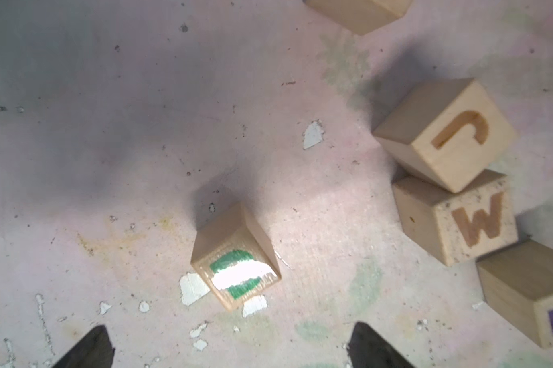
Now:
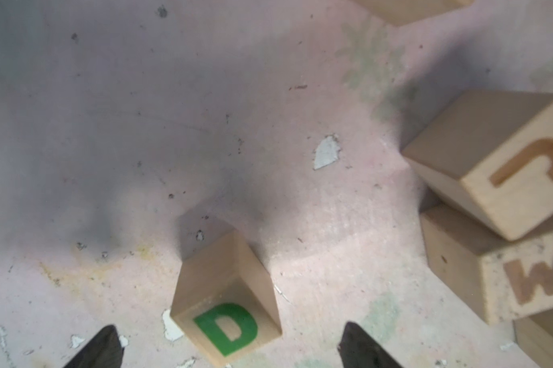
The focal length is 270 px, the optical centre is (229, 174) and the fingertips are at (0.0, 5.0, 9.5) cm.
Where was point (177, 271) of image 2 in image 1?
[193, 239]
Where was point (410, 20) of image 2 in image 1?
[368, 30]
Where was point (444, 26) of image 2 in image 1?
[398, 34]
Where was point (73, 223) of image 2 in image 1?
[107, 199]
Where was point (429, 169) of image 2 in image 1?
[391, 142]
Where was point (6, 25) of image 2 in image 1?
[65, 39]
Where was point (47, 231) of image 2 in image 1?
[85, 206]
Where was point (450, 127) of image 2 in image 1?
[406, 110]
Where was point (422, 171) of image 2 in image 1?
[389, 147]
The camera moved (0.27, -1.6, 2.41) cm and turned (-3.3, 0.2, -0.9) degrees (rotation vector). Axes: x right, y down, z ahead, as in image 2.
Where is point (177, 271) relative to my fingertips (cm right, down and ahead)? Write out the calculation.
Same point in image 1: (193, 239)
Lens distortion: small
Without the rotation = (193, 239) rotated by (3.3, -0.2, 0.9) degrees = (192, 222)
Disparity in y = 222 - 271 = -49 px
Pixels from centre = 222 - 174 = 48 px
Depth = (focal length * move down - pixels from centre * move ahead) / disparity = (270 * (-1.6) - 48 * 2.41) / (-49) = (-432 - 115.68) / (-49) = -547.68 / (-49) = 11.2 cm
Right of the camera ≈ -2.2 cm
Down from the camera ≈ 3.7 cm
From the fingertips = (right, down, depth) - fingertips = (-2.2, 3.7, 11.2) - (0.0, 5.0, 9.5) = (-2.2, -1.3, 1.7) cm
Between the fingers? no
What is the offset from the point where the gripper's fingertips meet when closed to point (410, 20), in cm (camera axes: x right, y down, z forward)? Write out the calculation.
Same point in image 1: (368, 30)
Lens distortion: small
Without the rotation = (368, 30) rotated by (3.3, -0.2, 0.9) degrees = (374, 12)
Disparity in x = 374 - 410 = -36 px
Pixels from centre = 374 - 229 = 145 px
Depth = (focal length * move right - pixels from centre * move ahead) / disparity = (270 * 0.27 - 145 * 2.41) / (-36) = (72.9 - 349.45) / (-36) = -276.55 / (-36) = 7.7 cm
Right of the camera ≈ 5.1 cm
Down from the camera ≈ -4.1 cm
From the fingertips = (right, down, depth) - fingertips = (5.1, -4.1, 7.7) - (0.0, 5.0, 9.5) = (5.1, -9.1, -1.8) cm
Between the fingers? no
